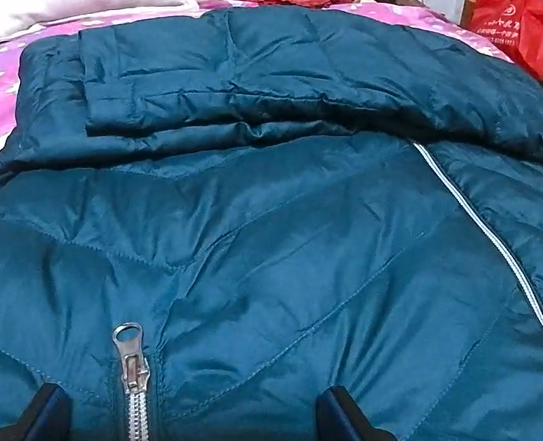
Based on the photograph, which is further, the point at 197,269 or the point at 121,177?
the point at 121,177

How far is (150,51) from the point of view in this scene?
0.215m

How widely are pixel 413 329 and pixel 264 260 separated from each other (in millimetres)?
59

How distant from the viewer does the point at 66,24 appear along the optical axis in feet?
1.796

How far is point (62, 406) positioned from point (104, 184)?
0.108 meters

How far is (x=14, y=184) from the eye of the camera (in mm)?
157

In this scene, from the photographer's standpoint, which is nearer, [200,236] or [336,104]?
[200,236]

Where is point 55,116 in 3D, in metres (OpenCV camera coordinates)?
(-0.111, -0.061, 0.181)

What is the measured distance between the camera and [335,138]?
216 mm

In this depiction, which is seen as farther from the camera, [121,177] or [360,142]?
[360,142]

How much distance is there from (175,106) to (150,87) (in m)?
0.020

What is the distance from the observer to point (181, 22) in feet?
0.796

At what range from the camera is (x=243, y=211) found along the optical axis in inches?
6.38

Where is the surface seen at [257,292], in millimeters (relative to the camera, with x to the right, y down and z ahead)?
(-5, 24, 132)

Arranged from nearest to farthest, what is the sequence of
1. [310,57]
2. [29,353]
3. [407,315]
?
[29,353], [407,315], [310,57]

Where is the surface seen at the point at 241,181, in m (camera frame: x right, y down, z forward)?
(-0.013, -0.018, 0.178)

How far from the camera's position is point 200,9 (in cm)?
77.1

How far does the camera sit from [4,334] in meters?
0.104

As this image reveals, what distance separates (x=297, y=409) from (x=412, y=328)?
5.0cm

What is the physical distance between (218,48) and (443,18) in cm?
110.6

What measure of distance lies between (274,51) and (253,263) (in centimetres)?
14.9

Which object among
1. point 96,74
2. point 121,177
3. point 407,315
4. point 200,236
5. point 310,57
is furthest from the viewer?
point 310,57

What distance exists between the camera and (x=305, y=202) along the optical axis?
0.559 ft
